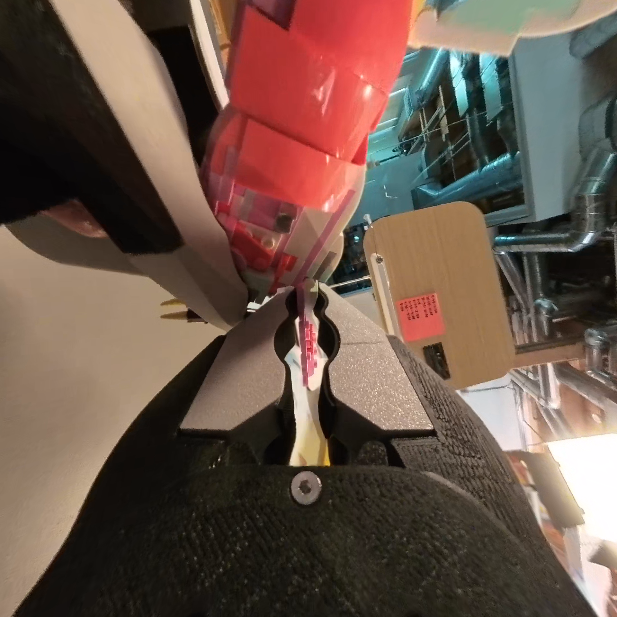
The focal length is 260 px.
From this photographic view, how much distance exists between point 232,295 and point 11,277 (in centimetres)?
9.2

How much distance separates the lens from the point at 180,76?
0.075 metres

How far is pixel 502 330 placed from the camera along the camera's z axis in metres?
0.484

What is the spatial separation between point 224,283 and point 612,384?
3422 millimetres

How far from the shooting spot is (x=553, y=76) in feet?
6.944

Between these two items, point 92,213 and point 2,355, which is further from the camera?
point 2,355

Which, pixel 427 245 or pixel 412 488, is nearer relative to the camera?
pixel 412 488

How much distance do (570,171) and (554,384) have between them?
2.156 m

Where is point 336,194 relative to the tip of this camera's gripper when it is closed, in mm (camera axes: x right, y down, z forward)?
(9, -20, -78)

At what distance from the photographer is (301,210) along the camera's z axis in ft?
0.262

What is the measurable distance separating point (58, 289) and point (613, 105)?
128.78 inches

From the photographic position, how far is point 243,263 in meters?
0.094

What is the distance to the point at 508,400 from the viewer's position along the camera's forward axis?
4.680 meters

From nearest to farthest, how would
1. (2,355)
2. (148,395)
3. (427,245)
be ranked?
(2,355) → (148,395) → (427,245)

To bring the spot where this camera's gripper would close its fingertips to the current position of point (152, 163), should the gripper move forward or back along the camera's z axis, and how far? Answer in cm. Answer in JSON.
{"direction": "back", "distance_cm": 10.2}

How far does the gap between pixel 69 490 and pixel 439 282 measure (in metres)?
0.518

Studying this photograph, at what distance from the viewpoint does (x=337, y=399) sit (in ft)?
0.236

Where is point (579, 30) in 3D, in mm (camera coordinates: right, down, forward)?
(2060, -2109, 1965)

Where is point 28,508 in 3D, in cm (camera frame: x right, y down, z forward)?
(-10.1, 7.2, 9.3)

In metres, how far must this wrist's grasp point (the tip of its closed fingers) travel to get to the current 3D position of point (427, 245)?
0.404

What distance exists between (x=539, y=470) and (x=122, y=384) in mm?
1038

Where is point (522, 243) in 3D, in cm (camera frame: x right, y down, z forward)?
(228.6, -69.1, 276.3)

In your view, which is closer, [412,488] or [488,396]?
[412,488]

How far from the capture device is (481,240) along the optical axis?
1.583ft

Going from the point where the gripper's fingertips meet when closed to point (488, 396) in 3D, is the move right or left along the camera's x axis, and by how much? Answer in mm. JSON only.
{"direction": "right", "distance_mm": 3311}

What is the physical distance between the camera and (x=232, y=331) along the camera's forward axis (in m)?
0.098

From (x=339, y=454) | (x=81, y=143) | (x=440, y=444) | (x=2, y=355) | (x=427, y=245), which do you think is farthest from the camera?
(x=427, y=245)
